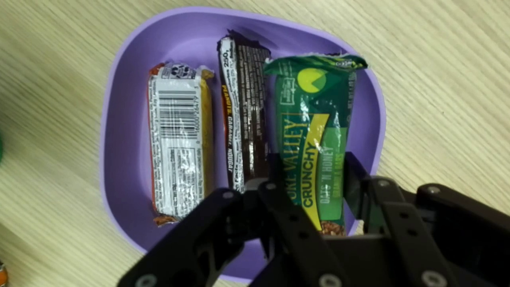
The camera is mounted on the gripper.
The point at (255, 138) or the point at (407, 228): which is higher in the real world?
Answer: the point at (407, 228)
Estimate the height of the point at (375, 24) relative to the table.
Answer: approximately 0mm
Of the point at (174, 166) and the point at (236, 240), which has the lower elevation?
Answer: the point at (174, 166)
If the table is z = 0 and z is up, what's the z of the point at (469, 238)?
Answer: approximately 116mm
